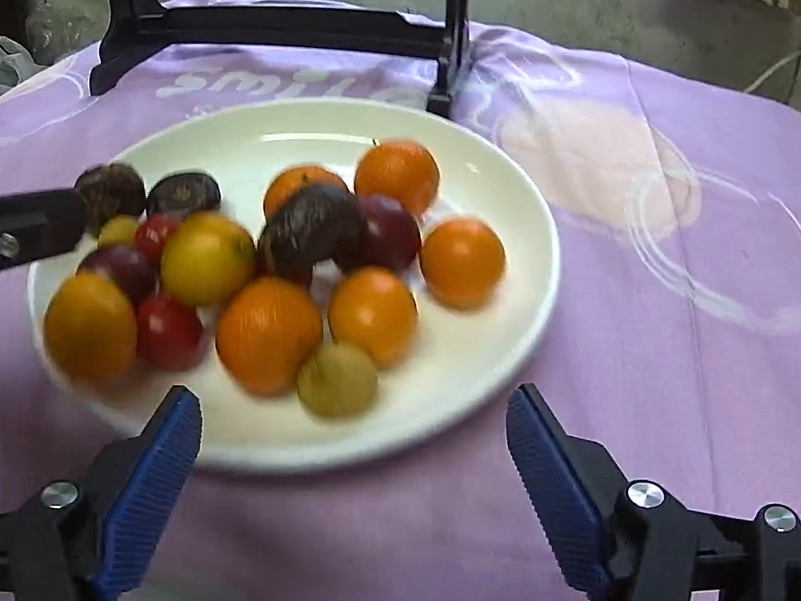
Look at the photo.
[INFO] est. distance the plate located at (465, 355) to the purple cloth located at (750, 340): 0.16 m.
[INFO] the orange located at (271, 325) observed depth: 0.18 m.
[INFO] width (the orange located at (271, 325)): 0.04 m.
